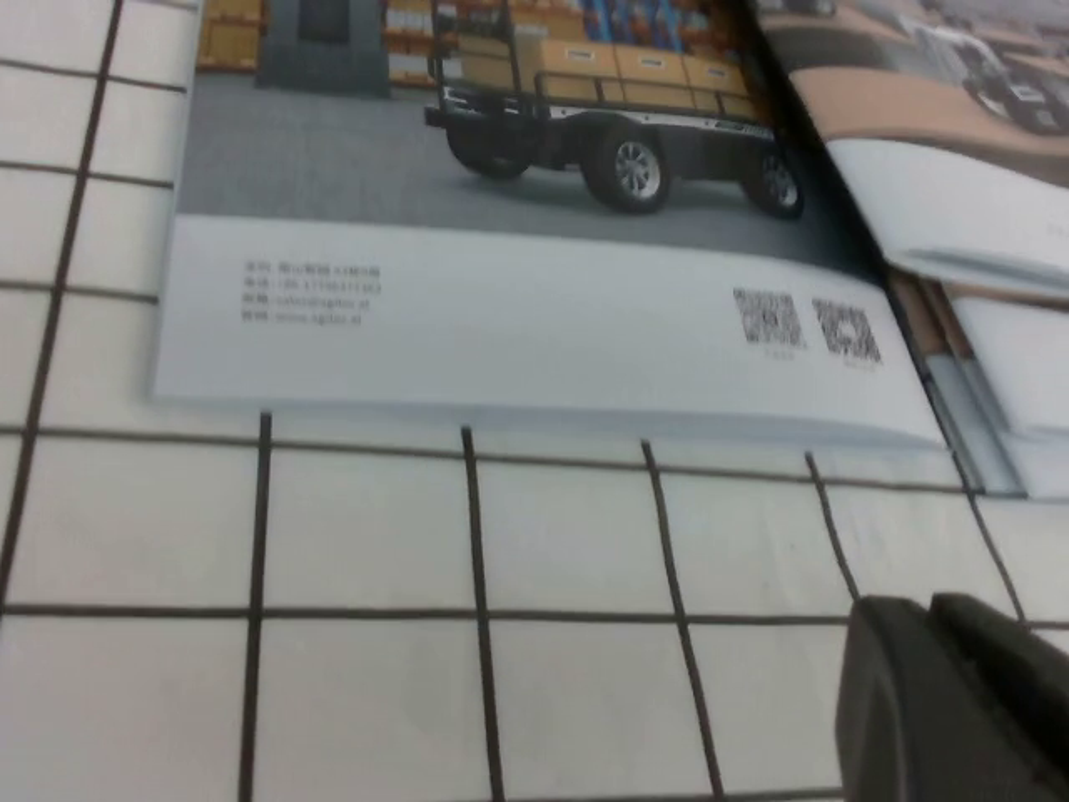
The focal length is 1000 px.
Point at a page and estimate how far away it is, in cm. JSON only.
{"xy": [562, 221], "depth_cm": 28.8}
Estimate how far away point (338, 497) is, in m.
0.233
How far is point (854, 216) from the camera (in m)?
0.329
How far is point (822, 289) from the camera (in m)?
0.299
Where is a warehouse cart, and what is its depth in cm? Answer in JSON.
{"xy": [628, 146], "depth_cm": 31.3}
